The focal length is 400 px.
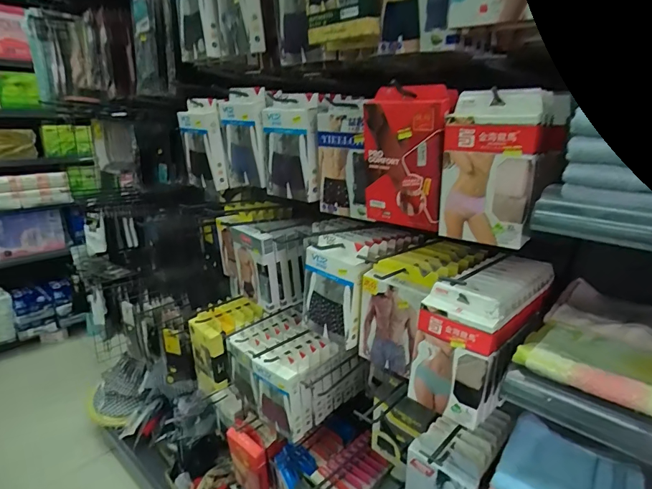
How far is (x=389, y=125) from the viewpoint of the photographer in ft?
1.977

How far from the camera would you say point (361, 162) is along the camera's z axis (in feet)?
2.393

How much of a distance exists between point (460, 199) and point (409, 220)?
9.8 centimetres

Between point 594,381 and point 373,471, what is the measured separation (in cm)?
71.7

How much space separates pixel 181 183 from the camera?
4.888ft

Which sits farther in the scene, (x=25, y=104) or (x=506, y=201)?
(x=25, y=104)

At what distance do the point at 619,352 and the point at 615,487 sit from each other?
207 millimetres

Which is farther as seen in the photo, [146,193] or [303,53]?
[146,193]

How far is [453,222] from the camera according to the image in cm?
57.2

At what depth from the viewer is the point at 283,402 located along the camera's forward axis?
37.06 inches

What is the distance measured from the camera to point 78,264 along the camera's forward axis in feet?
5.977

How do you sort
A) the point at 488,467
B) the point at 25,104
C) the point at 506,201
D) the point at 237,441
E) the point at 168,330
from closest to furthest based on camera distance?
the point at 506,201 < the point at 488,467 < the point at 237,441 < the point at 168,330 < the point at 25,104

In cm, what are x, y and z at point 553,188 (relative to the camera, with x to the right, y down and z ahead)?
(26.8, -6.6, 47.2)

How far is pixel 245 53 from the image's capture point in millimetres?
903

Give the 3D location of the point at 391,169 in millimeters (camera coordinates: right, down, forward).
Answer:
(102, -117, 626)

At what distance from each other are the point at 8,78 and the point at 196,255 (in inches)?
59.30

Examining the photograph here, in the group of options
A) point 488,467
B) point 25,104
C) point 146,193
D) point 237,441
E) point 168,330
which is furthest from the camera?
point 25,104

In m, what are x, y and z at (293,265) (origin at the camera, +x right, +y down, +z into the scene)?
(-0.085, 0.056, 1.050)

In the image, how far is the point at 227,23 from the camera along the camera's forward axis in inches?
32.98

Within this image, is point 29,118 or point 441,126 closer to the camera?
point 441,126

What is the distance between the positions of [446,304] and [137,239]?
1.548 meters

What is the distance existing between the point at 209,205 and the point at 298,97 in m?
0.676

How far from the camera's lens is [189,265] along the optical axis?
1594mm
